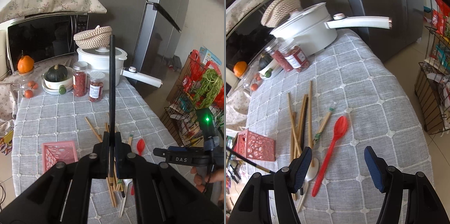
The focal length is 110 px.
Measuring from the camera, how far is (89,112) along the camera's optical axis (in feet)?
1.321

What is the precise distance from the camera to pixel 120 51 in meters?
0.452

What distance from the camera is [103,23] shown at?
550 millimetres

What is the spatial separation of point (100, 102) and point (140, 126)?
0.193 meters

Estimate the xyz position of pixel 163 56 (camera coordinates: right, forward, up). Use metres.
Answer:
(0.446, 0.747, 0.475)

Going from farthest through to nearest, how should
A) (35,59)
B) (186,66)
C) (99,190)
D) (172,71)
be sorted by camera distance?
(172,71) → (186,66) → (35,59) → (99,190)

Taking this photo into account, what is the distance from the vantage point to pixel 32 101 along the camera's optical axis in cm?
37.5

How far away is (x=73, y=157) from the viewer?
10.05 inches

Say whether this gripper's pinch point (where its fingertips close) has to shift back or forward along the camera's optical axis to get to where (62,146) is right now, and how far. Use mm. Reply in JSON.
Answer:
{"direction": "forward", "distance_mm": 79}

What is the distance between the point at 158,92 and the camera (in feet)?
3.872

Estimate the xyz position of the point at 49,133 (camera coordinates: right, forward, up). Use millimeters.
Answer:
(-209, 305, -73)

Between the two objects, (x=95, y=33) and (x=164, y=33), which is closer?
(x=95, y=33)

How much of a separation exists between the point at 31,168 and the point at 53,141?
4.74 inches

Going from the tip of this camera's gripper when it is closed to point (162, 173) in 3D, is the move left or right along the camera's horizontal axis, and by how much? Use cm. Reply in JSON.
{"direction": "right", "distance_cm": 3.7}

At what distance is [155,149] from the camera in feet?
0.735

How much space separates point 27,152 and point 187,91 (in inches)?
29.07

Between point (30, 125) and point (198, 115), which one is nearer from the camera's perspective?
point (198, 115)

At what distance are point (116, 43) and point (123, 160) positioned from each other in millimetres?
700

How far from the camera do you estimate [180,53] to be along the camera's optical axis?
192.9cm

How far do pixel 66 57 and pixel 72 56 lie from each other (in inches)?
1.86

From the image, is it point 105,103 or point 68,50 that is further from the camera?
point 68,50

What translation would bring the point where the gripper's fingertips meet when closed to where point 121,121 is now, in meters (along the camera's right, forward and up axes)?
(0.037, 0.265, -0.006)

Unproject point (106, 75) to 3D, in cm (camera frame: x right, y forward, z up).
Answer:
(-2.3, 42.7, 15.1)

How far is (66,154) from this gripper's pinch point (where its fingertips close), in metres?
0.172

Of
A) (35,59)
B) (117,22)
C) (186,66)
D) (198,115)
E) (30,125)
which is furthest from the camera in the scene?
(186,66)

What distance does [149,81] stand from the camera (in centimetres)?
46.4

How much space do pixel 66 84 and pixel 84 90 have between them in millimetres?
86
